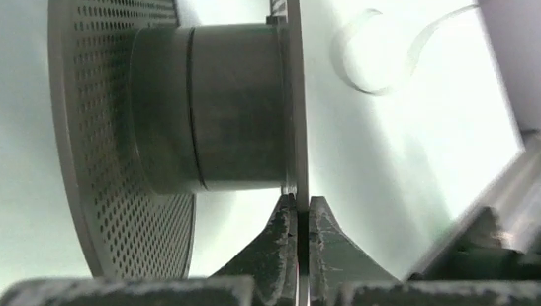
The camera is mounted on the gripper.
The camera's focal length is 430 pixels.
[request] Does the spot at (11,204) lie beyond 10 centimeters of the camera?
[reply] yep
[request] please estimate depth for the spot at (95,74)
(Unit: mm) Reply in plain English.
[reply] In this image, the depth of the spot at (95,74) is roughly 133 millimeters.
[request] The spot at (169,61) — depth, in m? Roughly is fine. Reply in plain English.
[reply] The z-distance from the camera to the spot at (169,61) is 0.17 meters.
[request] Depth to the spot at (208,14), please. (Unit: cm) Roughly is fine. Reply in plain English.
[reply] Along the camera's viewing axis, the spot at (208,14) is 33 centimeters out.
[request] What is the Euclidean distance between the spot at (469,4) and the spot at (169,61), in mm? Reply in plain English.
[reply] The distance from the spot at (469,4) to the spot at (169,61) is 518 millimeters.
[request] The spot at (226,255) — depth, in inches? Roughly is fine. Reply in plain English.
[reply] The z-distance from the camera to the spot at (226,255) is 13 inches.
